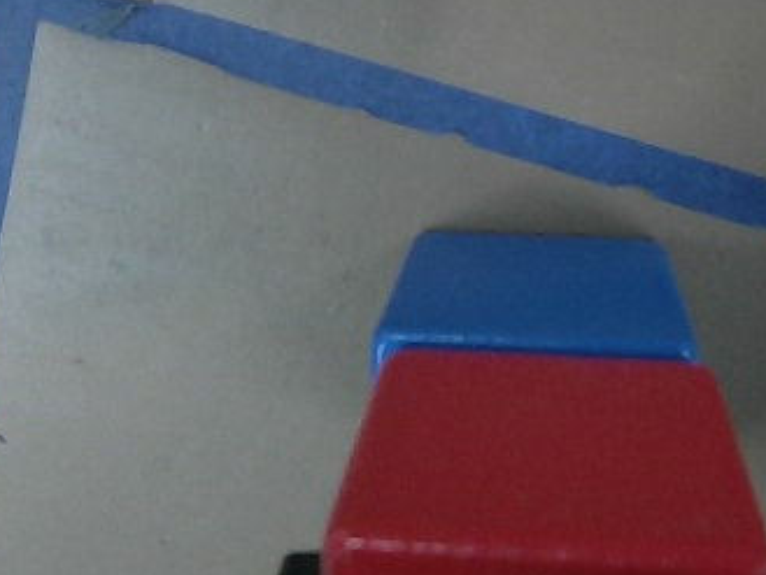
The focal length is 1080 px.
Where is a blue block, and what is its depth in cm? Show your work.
Location: (525, 294)
Endpoints: (389, 304), (678, 293)
Size in pixels = √((678 - 389)² + (304 - 293)²) = 289 px
Actual size ≈ 4.8 cm
Depth = focal length · actual size / size in pixels = 1080 · 4.8 / 289 = 17.9 cm
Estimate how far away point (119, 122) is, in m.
0.207
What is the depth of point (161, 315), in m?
0.219
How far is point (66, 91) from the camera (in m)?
0.206
